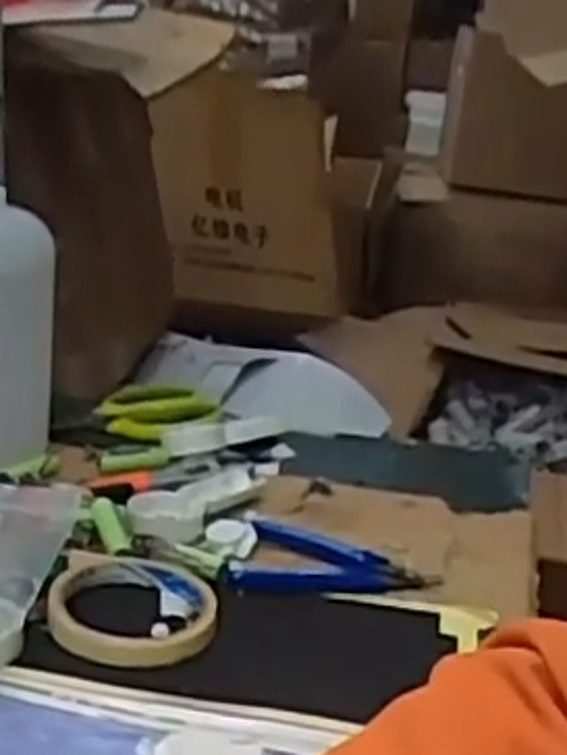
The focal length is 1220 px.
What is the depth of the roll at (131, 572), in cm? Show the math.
Endpoints: (46, 598), (216, 629)
Actual size ≈ 9.3 cm
Size in the image = sqrt((216 - 46)^2 + (629 - 598)^2) = 173 px
Depth = focal length * actual size / size in the image = 1220 * 9.3 / 173 = 65.6 cm
